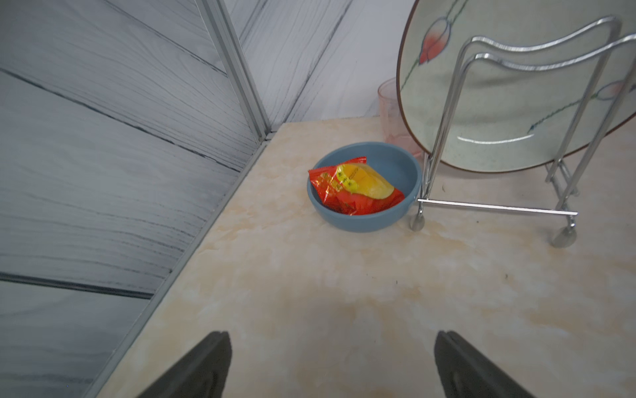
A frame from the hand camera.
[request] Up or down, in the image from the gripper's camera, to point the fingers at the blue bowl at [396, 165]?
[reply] Seen from the hand camera, aiming at the blue bowl calls for a shift up.
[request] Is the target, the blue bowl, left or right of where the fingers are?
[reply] To line up with the blue bowl, the gripper must shift right.
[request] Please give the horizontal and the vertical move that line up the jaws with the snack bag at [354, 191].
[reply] Getting the TCP in line with the snack bag takes 2.8cm to the right and 0.6cm up.
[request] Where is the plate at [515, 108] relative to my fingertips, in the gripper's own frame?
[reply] The fingertips will meet the plate at [515, 108] after a gripper-frame move of 14.9cm to the right, 7.7cm up and 12.8cm forward.
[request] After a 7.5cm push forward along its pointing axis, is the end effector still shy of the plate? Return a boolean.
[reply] true
